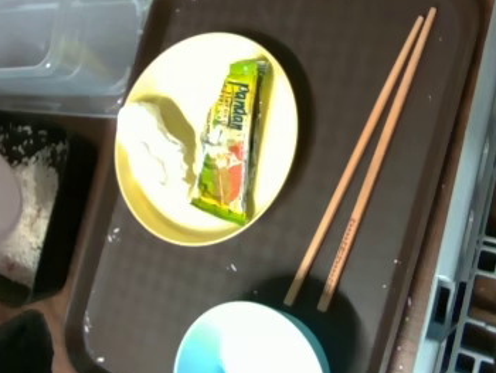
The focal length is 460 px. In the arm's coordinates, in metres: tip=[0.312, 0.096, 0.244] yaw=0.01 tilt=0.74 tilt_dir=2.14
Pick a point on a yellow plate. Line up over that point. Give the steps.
Yellow plate: at (180, 81)
Where the gripper would land: (425, 290)
Error right in the image ≈ -0.207 m
Error up in the image ≈ 0.185 m
Image right, in the arm's axes = (cos(yaw), sin(yaw)) = (cos(0.01), sin(0.01)) = (1.000, 0.010)
Image up, in the arm's axes = (-sin(yaw), cos(yaw)) = (-0.010, 1.000)
Move = error right × image right + error up × image up = -0.207 × (1.000, 0.010) + 0.185 × (-0.010, 1.000) = (-0.209, 0.183) m
Goal = tip + move = (0.312, 0.096) + (-0.209, 0.183) = (0.103, 0.279) m
Distance to move = √((-0.209)² + 0.183²) = 0.278 m
Lined up already (within 0.02 m)? 0.278 ≥ 0.02, so no
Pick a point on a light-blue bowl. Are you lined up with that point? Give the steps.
Light-blue bowl: at (240, 325)
Where the gripper would land: (425, 290)
Error right in the image ≈ -0.134 m
Error up in the image ≈ -0.029 m
Image right, in the arm's axes = (cos(yaw), sin(yaw)) = (cos(0.01), sin(0.01)) = (1.000, 0.010)
Image up, in the arm's axes = (-sin(yaw), cos(yaw)) = (-0.010, 1.000)
Move = error right × image right + error up × image up = -0.134 × (1.000, 0.010) + (-0.029) × (-0.010, 1.000) = (-0.134, -0.030) m
Goal = tip + move = (0.312, 0.096) + (-0.134, -0.030) = (0.178, 0.066) m
Distance to move = √((-0.134)² + (-0.030)²) = 0.137 m
Lined up (within 0.02 m)? 0.137 ≥ 0.02, so no
